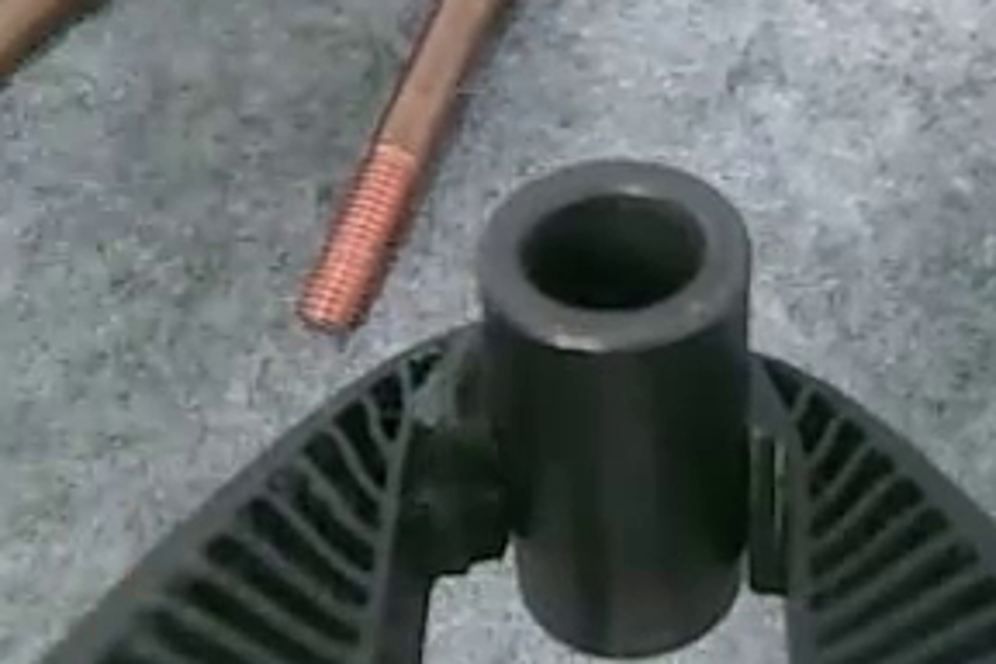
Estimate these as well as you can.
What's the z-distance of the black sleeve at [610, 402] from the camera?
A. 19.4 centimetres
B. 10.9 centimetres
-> B
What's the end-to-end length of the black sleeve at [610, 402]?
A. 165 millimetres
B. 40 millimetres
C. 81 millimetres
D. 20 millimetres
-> B
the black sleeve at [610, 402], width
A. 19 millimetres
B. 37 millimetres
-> A
